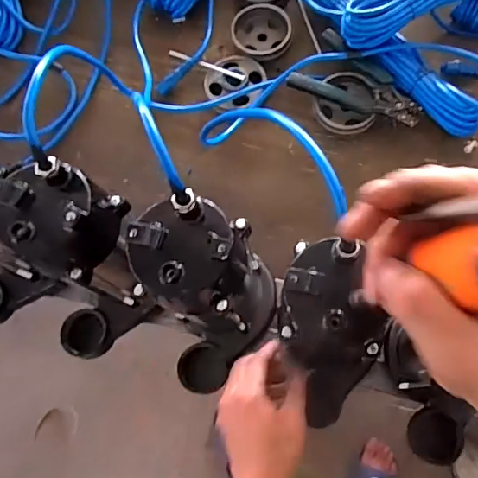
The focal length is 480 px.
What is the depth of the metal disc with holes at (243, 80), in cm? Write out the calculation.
Edge pixels: (203, 80), (266, 80)
Actual size ≈ 8.9 cm
Size in pixels = 266 - 203 = 63 px
Depth = focal length * actual size / size in pixels = 480 * 8.9 / 63 = 67.8 cm
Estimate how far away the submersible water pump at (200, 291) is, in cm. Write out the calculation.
Edge pixels: (145, 211), (222, 386)
Actual size ≈ 18.5 cm
Size in pixels = sqrt((222 - 145)^2 + (386 - 211)^2) = 191 px
Depth = focal length * actual size / size in pixels = 480 * 18.5 / 191 = 46.5 cm
